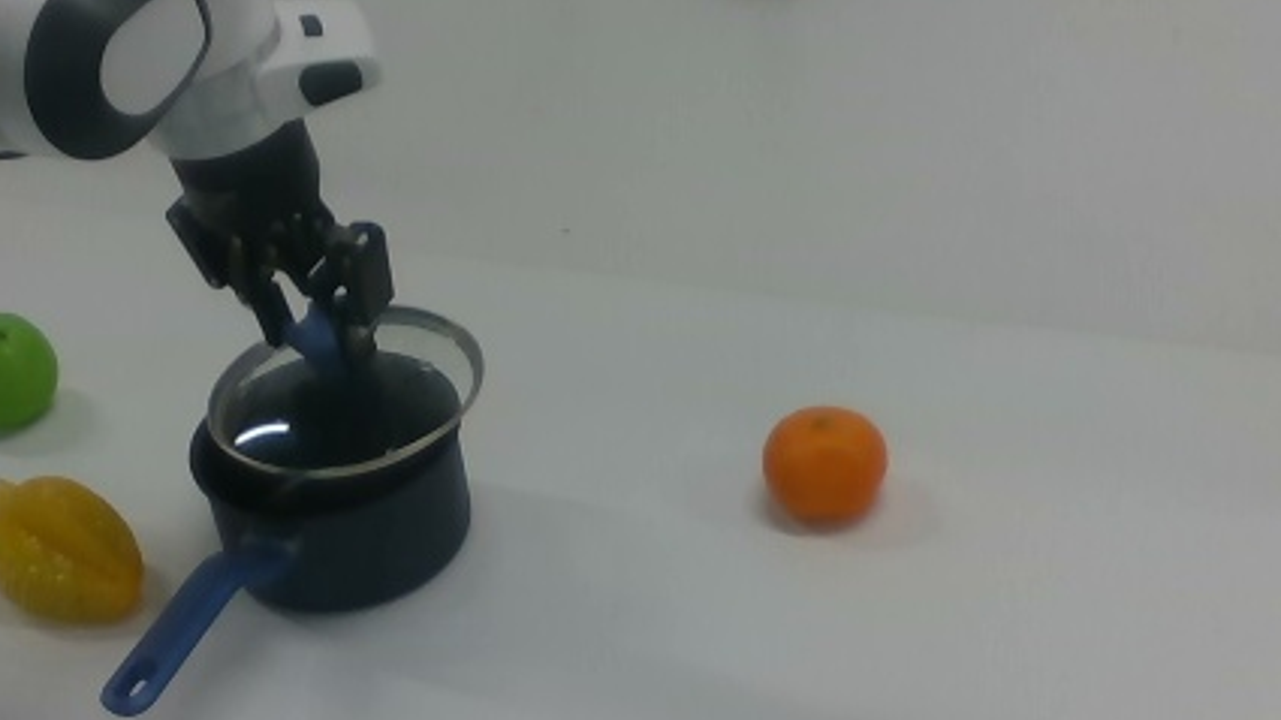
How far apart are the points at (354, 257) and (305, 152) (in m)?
0.06
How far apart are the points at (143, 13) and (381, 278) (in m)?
0.25
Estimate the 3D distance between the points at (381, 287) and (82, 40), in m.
0.27
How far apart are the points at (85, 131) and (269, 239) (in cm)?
19.6
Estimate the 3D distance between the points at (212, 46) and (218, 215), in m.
0.11
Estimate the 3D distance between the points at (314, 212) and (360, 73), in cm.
9.1
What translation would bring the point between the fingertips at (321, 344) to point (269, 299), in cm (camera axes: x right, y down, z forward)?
-3.0, -2.7, -0.6
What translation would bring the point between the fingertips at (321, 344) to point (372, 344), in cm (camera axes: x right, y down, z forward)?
3.2, 0.0, -2.7
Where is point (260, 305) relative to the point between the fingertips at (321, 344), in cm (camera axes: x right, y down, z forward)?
-3.4, -2.3, -1.2
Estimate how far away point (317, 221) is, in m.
1.00
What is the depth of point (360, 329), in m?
1.05
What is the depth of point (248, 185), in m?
0.96
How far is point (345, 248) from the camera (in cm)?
98.4
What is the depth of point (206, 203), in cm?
97.2
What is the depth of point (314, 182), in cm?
99.1
